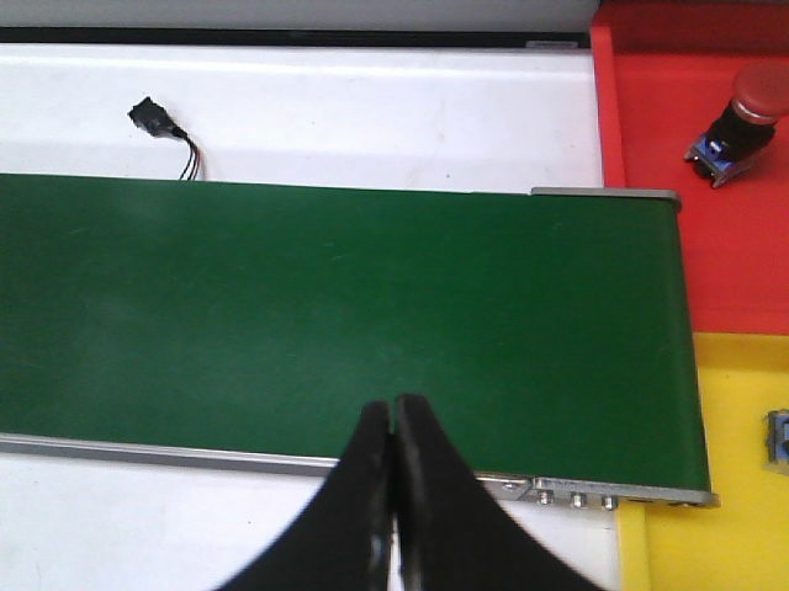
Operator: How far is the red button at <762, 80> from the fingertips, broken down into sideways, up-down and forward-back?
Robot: Right: 20.6 cm, up: 5.7 cm, forward: 25.7 cm
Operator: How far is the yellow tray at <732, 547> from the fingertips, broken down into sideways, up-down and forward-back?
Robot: Right: 17.0 cm, down: 16.2 cm, forward: 14.0 cm
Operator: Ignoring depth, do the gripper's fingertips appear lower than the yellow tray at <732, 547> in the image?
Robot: No
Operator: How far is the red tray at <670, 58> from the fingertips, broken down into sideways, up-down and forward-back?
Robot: Right: 20.2 cm, up: 6.8 cm, forward: 37.1 cm
